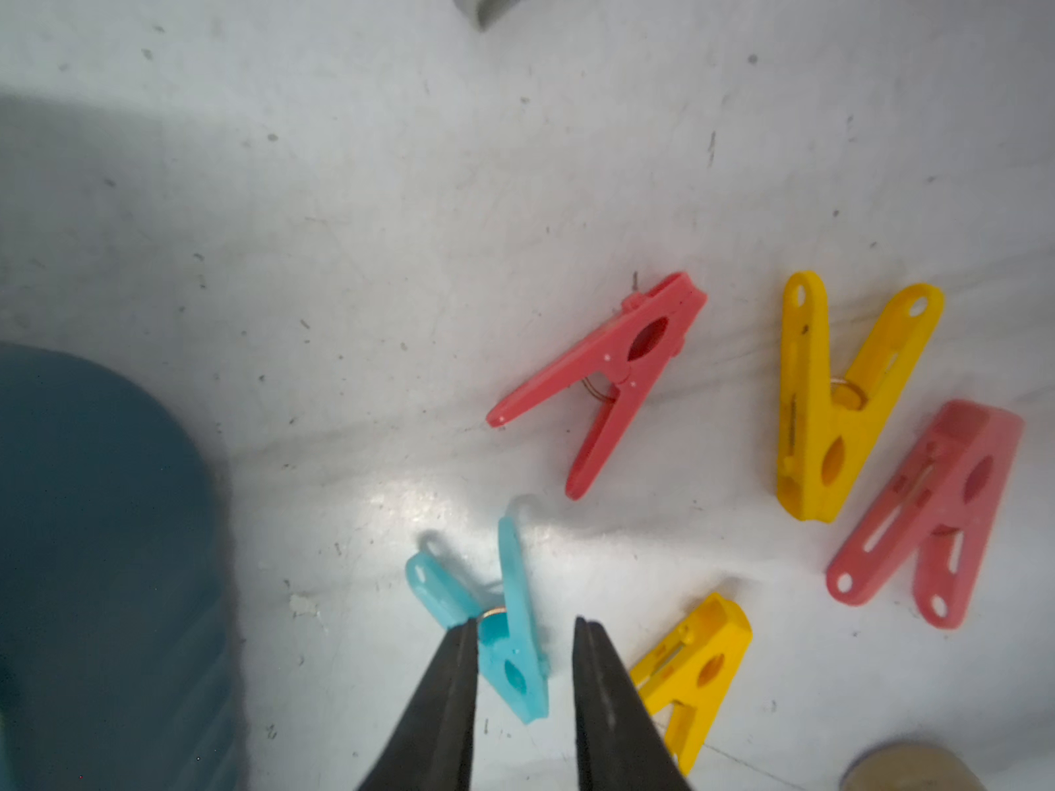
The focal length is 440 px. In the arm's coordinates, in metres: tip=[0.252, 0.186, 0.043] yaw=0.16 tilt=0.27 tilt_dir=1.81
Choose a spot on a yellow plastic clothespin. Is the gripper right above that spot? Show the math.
Yellow plastic clothespin: pixel (684, 673)
Where the gripper would land: (533, 568)
Error right in the image ≈ 0.042 m
Error up in the image ≈ -0.024 m
Image right, in the arm's axes = (cos(yaw), sin(yaw)) = (cos(0.16), sin(0.16)) = (0.987, 0.159)
Image up, in the arm's axes = (-sin(yaw), cos(yaw)) = (-0.159, 0.987)
Move = error right × image right + error up × image up = 0.042 × (0.987, 0.159) + (-0.024) × (-0.159, 0.987) = (0.045, -0.017) m
Target = tip + move = (0.252, 0.186) + (0.045, -0.017) = (0.297, 0.169) m
Length of the move = √(0.045² + (-0.017)²) = 0.048 m
Lined up (within 0.02 m)? 0.048 ≥ 0.02, so no
